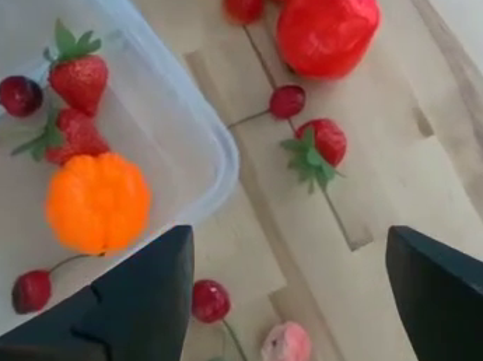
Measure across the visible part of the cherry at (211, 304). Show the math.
True size ~ 2.3 cm
Edges: (211, 280), (211, 323)
Size in pixels = 323 - 280 = 43 px
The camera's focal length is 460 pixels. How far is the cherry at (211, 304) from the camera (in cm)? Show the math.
Depth = focal length * true size / size in pixels = 460 * 2.3 / 43 = 24.6 cm
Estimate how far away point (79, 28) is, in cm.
28.5
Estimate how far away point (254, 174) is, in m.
0.279
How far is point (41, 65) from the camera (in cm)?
27.6
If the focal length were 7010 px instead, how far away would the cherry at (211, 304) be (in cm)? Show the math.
Depth = focal length * true size / size in pixels = 7010 * 2.3 / 43 = 375.0 cm
